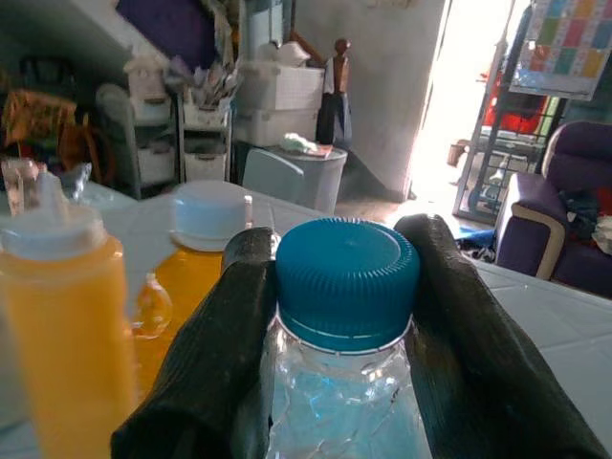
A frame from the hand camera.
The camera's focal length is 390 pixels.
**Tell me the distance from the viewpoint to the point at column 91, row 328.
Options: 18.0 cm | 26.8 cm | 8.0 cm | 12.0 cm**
18.0 cm

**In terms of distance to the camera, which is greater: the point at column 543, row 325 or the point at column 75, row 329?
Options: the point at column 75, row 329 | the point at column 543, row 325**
the point at column 543, row 325

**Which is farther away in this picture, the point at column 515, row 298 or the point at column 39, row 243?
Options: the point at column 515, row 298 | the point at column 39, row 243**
the point at column 515, row 298

